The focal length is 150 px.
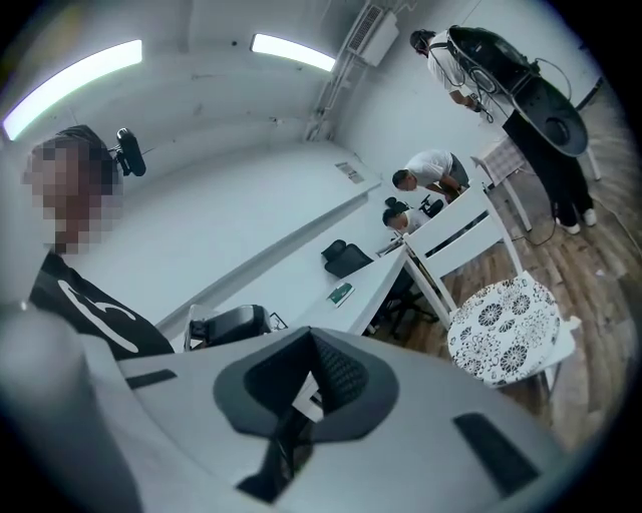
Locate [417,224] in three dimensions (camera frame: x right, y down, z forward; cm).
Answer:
(110.3, -35.4, 149.3)

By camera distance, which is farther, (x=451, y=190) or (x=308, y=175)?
(x=308, y=175)

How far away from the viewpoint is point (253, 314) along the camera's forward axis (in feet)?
0.481

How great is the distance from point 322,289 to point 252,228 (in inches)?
37.51

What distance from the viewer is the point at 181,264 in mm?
1110

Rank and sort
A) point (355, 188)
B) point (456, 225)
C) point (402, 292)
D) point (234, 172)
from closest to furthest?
point (456, 225), point (402, 292), point (234, 172), point (355, 188)

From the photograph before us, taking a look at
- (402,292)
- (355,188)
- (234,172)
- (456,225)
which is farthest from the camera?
(355,188)

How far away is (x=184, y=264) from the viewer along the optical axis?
1.122 meters

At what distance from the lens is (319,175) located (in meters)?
2.074

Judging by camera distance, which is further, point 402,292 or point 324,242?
point 324,242

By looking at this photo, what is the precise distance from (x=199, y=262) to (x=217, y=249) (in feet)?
0.660

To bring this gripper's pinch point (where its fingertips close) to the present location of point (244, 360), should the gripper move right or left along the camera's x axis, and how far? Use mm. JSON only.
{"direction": "left", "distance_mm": 27}

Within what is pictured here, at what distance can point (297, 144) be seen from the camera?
2.223 metres

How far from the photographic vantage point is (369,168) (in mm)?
2613

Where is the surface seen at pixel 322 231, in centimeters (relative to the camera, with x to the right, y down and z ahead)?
(4.9, -30.0, 181.8)

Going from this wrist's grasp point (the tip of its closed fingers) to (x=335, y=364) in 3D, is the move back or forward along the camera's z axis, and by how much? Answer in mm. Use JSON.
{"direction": "back", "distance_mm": 31}

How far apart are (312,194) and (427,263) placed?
1682mm

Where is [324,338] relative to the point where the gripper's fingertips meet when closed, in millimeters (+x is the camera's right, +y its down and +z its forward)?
(11, -2, -19)

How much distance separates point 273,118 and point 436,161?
215.0 cm

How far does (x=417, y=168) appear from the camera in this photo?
1166 millimetres

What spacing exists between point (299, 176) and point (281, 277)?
1.389 metres

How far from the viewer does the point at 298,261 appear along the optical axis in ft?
5.199

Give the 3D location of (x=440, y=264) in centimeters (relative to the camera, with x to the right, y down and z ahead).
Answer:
(47.0, 2.8, 49.1)

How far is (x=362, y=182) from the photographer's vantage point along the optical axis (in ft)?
7.771

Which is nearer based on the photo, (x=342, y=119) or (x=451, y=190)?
(x=451, y=190)

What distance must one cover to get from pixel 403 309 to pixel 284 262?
1.256 metres

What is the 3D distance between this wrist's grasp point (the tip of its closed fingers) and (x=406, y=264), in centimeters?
88.2
